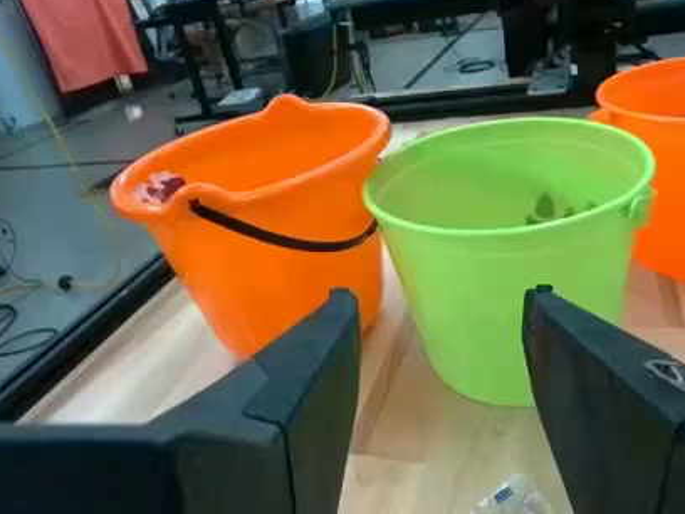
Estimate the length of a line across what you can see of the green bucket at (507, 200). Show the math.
Actual size ≈ 12.6 cm
Opposite edges: (408, 299), (652, 198)
Size in the image = √((652 − 408)² + (299 − 198)²) = 264 px
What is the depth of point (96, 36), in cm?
464.3
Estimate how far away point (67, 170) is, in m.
4.129
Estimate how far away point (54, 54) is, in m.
4.518
